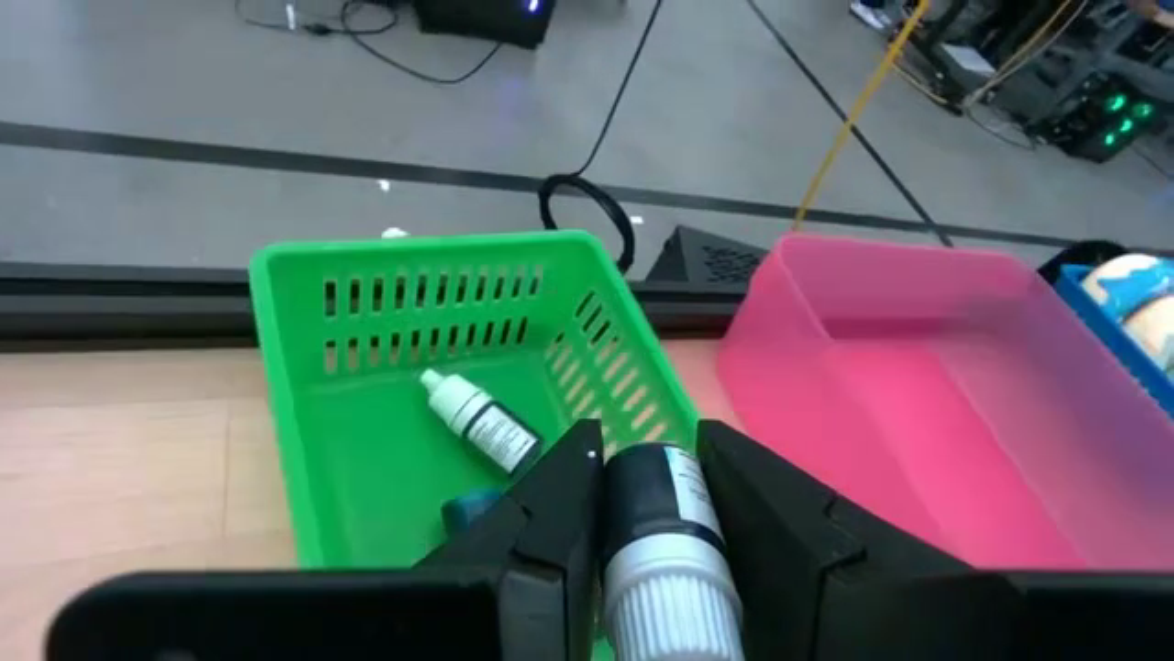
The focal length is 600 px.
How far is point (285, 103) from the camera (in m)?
1.560
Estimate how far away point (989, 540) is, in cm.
27.5
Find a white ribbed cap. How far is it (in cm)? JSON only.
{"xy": [674, 603], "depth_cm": 6.8}
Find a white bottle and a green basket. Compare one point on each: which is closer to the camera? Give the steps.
White bottle: pixel (481, 421), depth ≈ 20.1 cm
Green basket: pixel (444, 362), depth ≈ 22.5 cm
Depths: 20.1 < 22.5
Closer to the camera: white bottle
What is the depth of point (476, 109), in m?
1.845
